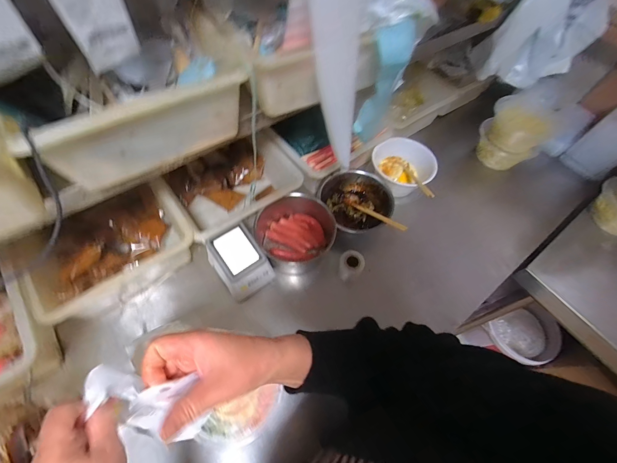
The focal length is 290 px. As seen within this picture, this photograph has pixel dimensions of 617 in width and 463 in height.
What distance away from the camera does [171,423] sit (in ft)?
0.722

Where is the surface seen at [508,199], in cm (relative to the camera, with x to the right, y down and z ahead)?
(71.7, -11.6, 103.5)

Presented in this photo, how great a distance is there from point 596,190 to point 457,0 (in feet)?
2.143

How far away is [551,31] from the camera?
2.519 ft

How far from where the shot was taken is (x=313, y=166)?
0.780m

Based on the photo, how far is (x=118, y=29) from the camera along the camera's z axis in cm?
30.0

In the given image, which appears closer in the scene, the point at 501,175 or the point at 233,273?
the point at 233,273

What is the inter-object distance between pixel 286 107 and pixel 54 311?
0.512m

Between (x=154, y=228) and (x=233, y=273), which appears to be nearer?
(x=233, y=273)

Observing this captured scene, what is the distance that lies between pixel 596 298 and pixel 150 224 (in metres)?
1.256

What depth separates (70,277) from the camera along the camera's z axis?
53.1cm

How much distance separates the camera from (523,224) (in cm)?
103.3

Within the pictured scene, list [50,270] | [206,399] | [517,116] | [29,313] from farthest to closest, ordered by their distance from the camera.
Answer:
[517,116] > [50,270] > [29,313] > [206,399]

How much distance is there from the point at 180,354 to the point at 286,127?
65.9 cm

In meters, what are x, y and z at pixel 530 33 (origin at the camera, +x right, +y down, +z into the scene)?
(0.610, -0.543, 0.792)

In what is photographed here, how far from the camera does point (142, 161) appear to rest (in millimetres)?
385

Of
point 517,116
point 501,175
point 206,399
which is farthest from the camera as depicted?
point 501,175

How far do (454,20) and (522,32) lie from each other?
24.7 centimetres

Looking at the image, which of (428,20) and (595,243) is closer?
(428,20)

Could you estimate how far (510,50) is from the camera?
2.852ft

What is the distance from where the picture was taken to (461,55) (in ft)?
2.966

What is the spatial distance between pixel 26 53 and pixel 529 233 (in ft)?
4.302

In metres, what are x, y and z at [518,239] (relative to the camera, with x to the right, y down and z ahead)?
(0.769, 0.031, 1.055)
